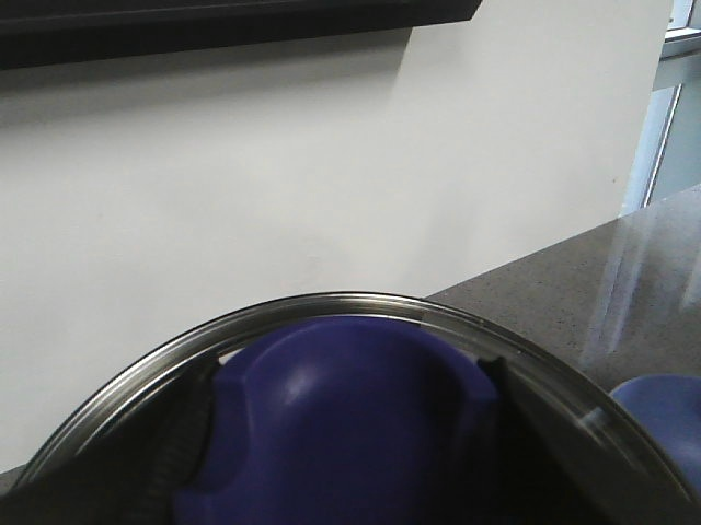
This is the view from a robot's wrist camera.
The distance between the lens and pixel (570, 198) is 682mm.
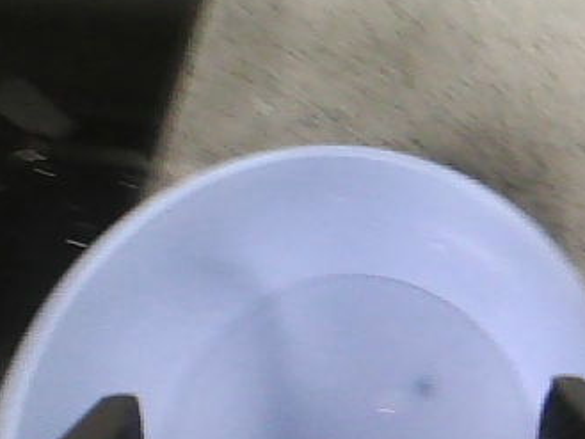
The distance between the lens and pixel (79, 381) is 241mm.
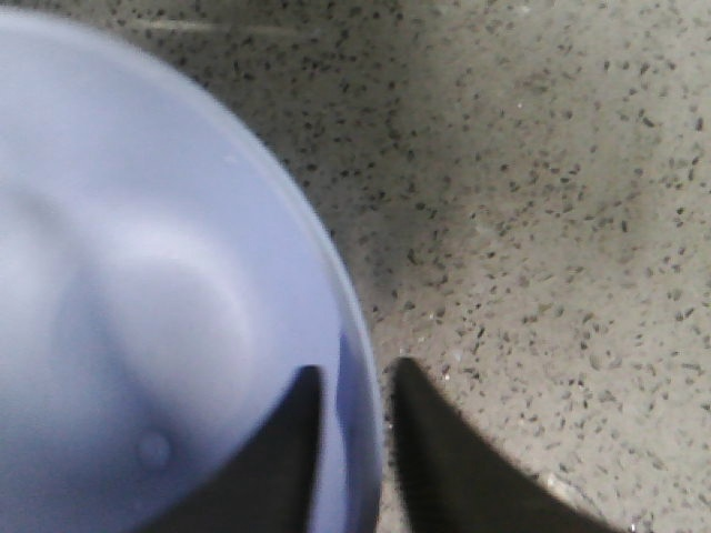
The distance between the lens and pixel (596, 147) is 151mm.
